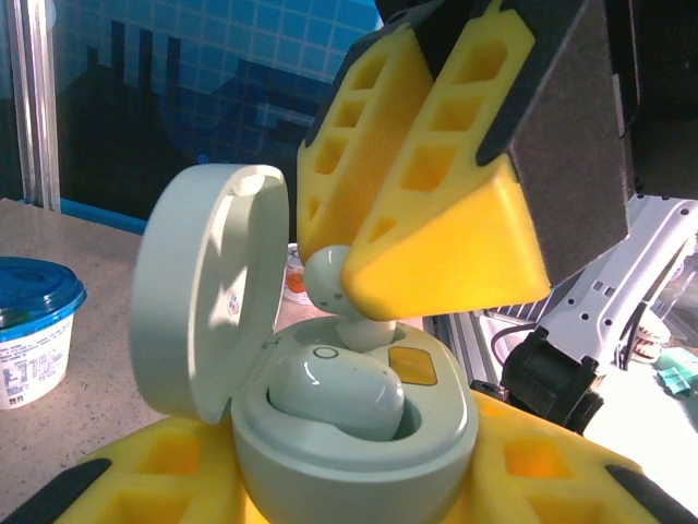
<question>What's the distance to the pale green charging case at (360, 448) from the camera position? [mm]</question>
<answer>53 millimeters.</answer>
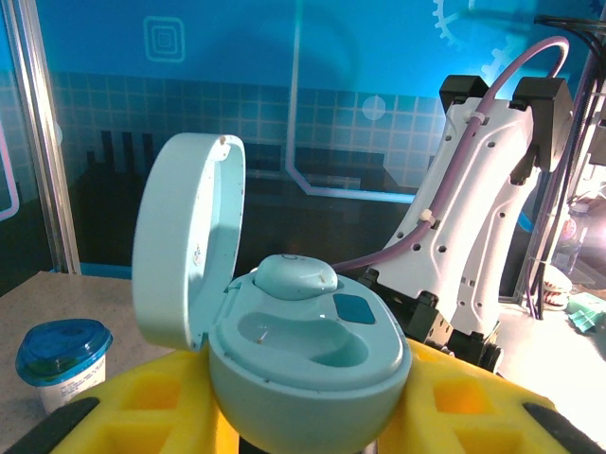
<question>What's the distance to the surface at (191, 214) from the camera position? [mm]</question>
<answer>60 millimeters.</answer>
